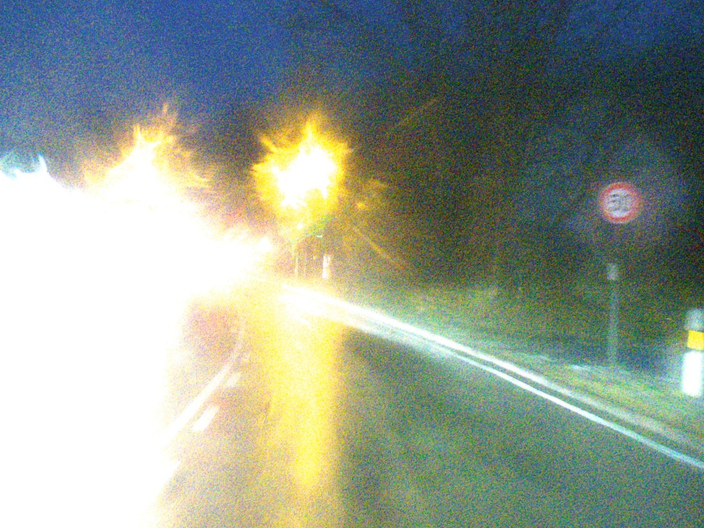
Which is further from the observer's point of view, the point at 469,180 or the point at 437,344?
the point at 469,180

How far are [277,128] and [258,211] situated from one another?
45388 mm

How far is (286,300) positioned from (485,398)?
202 feet

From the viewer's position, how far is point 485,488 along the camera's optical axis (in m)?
6.25

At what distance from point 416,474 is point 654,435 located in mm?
2601

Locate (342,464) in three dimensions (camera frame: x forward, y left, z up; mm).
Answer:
(6795, 73, -1506)

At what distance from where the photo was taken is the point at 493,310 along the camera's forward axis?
25.6m

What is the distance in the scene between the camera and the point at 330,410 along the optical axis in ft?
30.4

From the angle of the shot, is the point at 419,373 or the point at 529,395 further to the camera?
the point at 419,373

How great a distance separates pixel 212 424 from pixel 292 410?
3.18ft

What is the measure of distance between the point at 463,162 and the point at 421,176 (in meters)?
3.15

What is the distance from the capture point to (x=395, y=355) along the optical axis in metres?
15.2

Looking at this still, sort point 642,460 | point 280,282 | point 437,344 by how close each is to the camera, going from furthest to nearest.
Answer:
1. point 280,282
2. point 437,344
3. point 642,460

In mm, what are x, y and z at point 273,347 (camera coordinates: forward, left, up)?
(16645, 1505, -1537)

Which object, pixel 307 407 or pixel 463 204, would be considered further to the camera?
pixel 463 204

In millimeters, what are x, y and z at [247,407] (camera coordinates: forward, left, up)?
(9591, 1156, -1519)

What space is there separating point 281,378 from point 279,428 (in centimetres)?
381

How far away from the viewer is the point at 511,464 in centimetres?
682

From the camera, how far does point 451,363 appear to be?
1429cm

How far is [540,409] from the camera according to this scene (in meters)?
9.59

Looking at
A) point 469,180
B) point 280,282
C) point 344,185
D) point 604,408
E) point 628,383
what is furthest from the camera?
point 280,282

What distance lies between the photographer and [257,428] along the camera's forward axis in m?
8.45

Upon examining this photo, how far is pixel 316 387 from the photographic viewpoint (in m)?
11.4
